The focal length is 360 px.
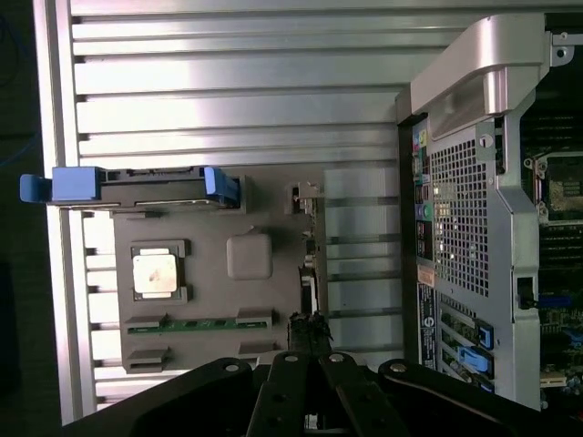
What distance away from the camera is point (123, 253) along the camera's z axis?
369mm

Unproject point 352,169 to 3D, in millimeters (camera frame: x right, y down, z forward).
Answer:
(66, -56, 382)

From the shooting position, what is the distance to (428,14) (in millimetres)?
377

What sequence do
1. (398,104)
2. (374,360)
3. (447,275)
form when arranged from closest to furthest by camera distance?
(447,275) < (398,104) < (374,360)

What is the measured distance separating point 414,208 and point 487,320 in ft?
0.483

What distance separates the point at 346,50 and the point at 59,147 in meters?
0.318

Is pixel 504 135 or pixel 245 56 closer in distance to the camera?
pixel 504 135

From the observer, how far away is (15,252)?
119.1cm

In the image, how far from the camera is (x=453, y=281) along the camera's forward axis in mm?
296

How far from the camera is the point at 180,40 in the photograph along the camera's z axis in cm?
37.3

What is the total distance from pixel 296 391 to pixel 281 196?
0.295m

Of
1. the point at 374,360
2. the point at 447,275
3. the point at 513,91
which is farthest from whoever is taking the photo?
the point at 374,360

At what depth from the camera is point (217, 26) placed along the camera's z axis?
0.373 meters

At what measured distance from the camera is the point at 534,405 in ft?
0.718

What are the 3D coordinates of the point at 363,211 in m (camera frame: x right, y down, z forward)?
(0.077, -0.012, 0.384)

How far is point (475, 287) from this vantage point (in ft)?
0.855

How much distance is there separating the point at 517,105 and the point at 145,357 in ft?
1.245

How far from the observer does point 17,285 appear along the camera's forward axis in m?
1.194

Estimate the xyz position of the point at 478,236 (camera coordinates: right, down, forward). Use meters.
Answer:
(0.133, 0.010, 0.252)

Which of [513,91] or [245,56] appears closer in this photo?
[513,91]

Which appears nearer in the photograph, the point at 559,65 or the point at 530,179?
the point at 559,65

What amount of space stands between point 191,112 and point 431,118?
23.8 centimetres

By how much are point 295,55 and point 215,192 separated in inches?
9.12
